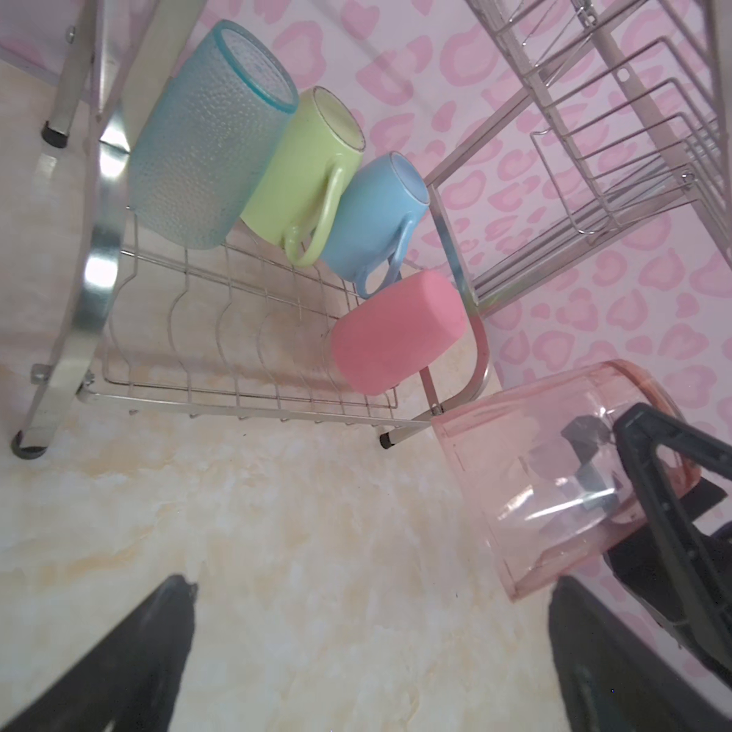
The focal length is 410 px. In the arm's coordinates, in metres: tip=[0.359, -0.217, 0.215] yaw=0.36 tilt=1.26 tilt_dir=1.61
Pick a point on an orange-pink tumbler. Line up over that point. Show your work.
Orange-pink tumbler: at (545, 468)
Going straight down, the gripper lands at: (79, 662)
Error right in the picture ~ 0.086 m
Error up in the picture ~ 0.052 m
Picture right, in the arm's axes = (cos(yaw), sin(yaw)) = (cos(0.36), sin(0.36)) = (0.936, 0.352)
Picture up, in the arm's axes = (-sin(yaw), cos(yaw)) = (-0.352, 0.936)
Move = error right * picture right + error up * picture up = 0.086 * (0.936, 0.352) + 0.052 * (-0.352, 0.936) = (0.062, 0.079) m
Goal = tip + move = (0.359, -0.217) + (0.062, 0.079) = (0.421, -0.138) m
Distance to move = sqrt(0.062**2 + 0.079**2) = 0.100 m
Already lined up (within 0.02 m)? 0.100 >= 0.02, so no
